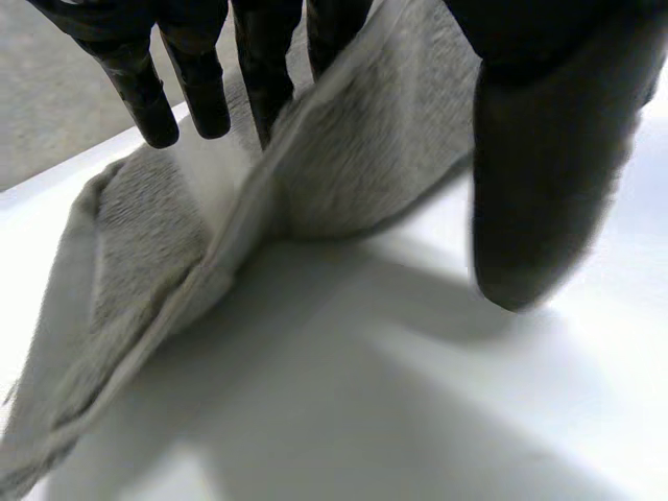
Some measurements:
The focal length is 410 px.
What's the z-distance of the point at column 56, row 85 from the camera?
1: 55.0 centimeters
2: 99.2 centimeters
1
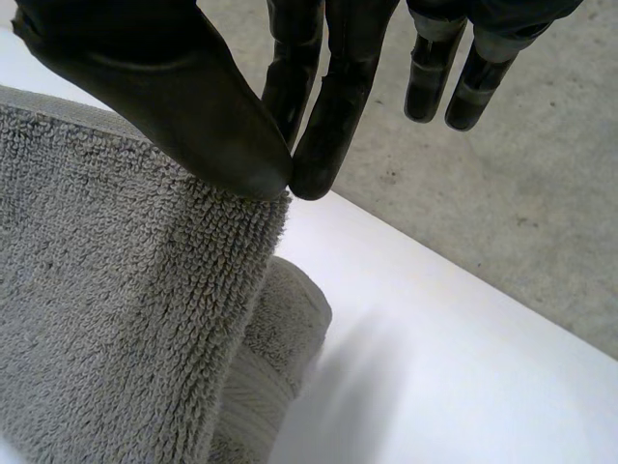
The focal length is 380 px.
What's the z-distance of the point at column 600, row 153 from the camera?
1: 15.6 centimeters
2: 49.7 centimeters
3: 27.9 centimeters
2
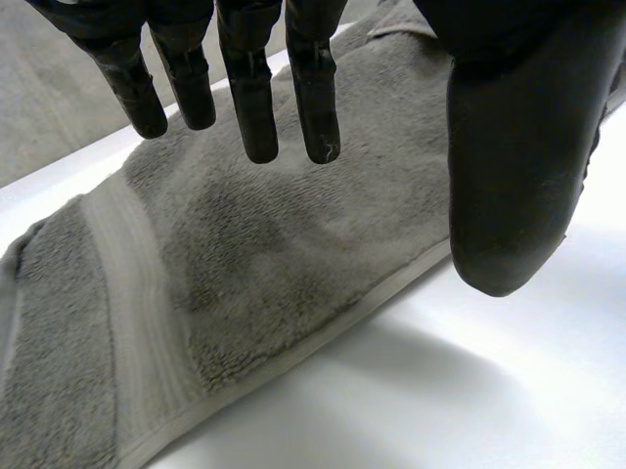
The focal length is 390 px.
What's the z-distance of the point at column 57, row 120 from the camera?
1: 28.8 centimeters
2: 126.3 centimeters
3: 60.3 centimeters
3
